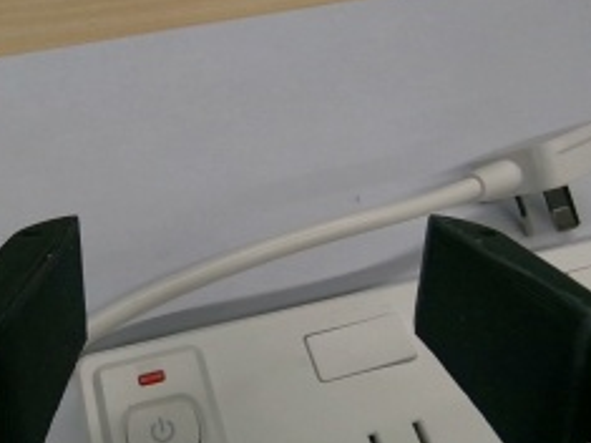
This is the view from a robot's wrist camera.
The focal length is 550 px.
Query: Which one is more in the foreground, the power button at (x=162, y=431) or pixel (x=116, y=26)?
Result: power button at (x=162, y=431)
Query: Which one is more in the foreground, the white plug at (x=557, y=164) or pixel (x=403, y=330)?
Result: pixel (x=403, y=330)
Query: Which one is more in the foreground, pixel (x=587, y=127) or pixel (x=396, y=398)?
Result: pixel (x=396, y=398)
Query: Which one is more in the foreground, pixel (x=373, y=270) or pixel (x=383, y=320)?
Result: pixel (x=383, y=320)
